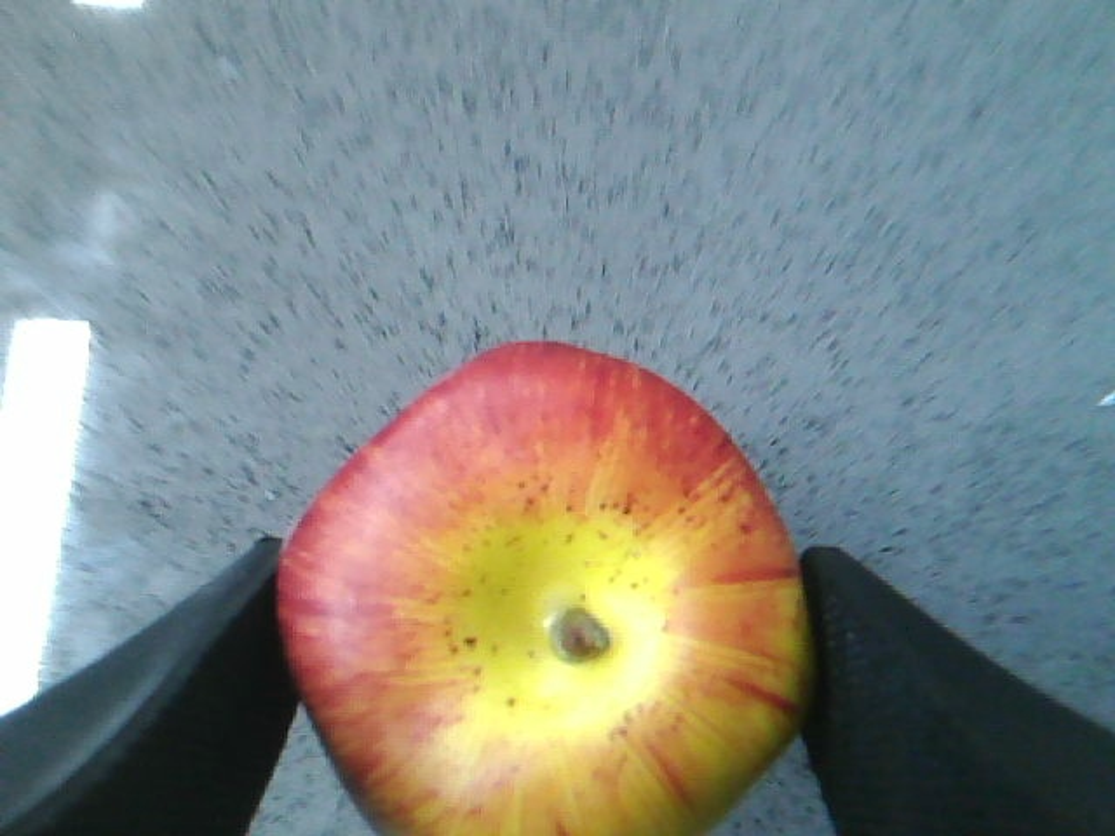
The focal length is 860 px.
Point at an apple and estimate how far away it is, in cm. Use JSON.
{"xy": [544, 622], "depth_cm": 9.5}
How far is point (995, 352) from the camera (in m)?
0.261
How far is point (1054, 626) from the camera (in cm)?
24.0
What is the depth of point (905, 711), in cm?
8.8
